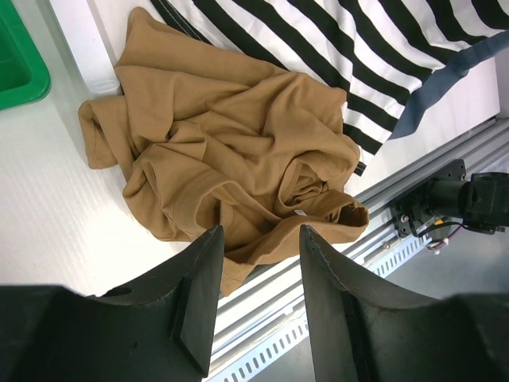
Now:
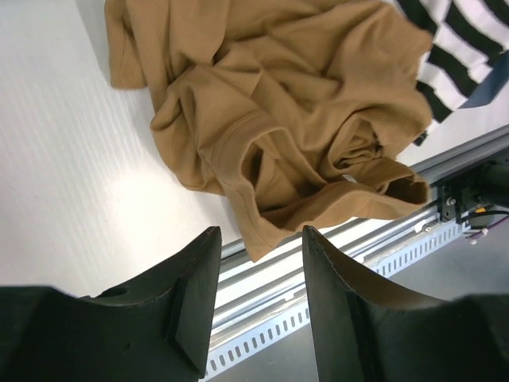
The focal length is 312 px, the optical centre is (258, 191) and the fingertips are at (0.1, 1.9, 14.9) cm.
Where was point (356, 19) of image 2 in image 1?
[279, 88]
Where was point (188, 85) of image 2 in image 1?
[147, 160]
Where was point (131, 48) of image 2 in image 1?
[101, 139]
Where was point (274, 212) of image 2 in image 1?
[239, 250]
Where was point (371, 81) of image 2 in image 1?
[297, 134]
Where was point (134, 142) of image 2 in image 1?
[113, 209]
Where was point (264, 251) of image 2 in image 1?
[233, 285]
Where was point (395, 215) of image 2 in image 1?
[349, 238]
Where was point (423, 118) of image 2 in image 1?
[348, 156]
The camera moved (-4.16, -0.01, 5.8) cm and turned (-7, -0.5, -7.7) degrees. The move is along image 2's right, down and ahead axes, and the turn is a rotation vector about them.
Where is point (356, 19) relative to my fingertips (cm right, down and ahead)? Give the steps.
Match in image 1: (279, 88)
Lens distortion: small
Without the rotation = (279, 88) rotated by (7, 0.5, 7.7) degrees = (300, 48)
Parallax in x = 300 − 356 = -56 px
Pixels from centre = 300 − 258 = 42 px
Depth = (focal length × move right − pixels from centre × move ahead) / parallax = (312 × (-4.16) − 42 × 5.8) / (-56) = (-1297.92 − 243.6) / (-56) = -1541.52 / (-56) = 27.5 cm
Right of the camera ≈ 8.8 cm
Down from the camera ≈ -15.4 cm
From the fingertips = (right, down, depth) − fingertips = (8.8, -15.4, 27.5) − (0.1, 1.9, 14.9) = (8.7, -17.3, 12.6) cm
Is that point where the fingertips would close? no
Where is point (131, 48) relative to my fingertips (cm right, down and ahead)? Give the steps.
Match in image 1: (101, 139)
Lens distortion: small
Without the rotation = (101, 139) rotated by (7, 0.5, 7.7) degrees = (111, 78)
Parallax in y = 78 − 48 = 30 px
Pixels from centre = 78 − 191 = -113 px
Depth = (focal length × move down − pixels from centre × move ahead) / parallax = (312 × (-0.01) − (-113) × 5.8) / 30 = (-3.12 − (-655.4)) / 30 = 652.28 / 30 = 21.7 cm
Right of the camera = (x − centre x) × depth / focal length = (131 − 258) × 21.7 / 312 = -8.8 cm
Down from the camera = (y − centre y) × depth / focal length = (48 − 191) × 21.7 / 312 = -9.9 cm
From the fingertips = (right, down, depth) − fingertips = (-8.8, -9.9, 21.7) − (0.1, 1.9, 14.9) = (-8.9, -11.8, 6.8) cm
Is that point where the fingertips would close? no
